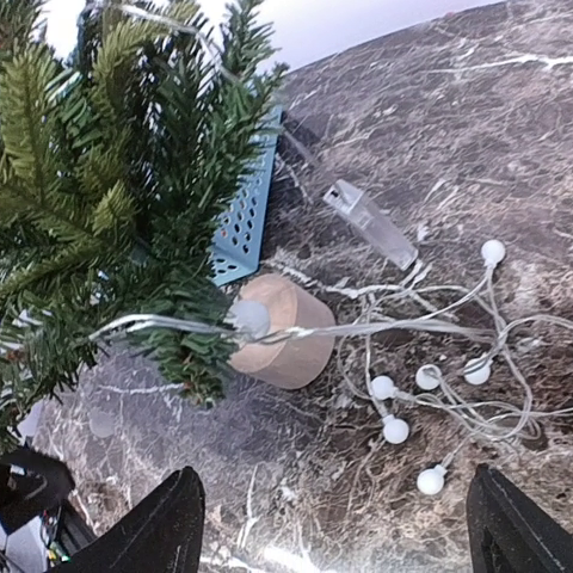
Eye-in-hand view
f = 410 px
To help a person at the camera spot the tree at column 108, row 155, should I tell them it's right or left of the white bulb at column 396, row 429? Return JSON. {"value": "left"}
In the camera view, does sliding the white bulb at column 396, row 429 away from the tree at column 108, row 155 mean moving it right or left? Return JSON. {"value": "right"}
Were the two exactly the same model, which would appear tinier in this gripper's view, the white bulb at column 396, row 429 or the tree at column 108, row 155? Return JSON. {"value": "the white bulb"}
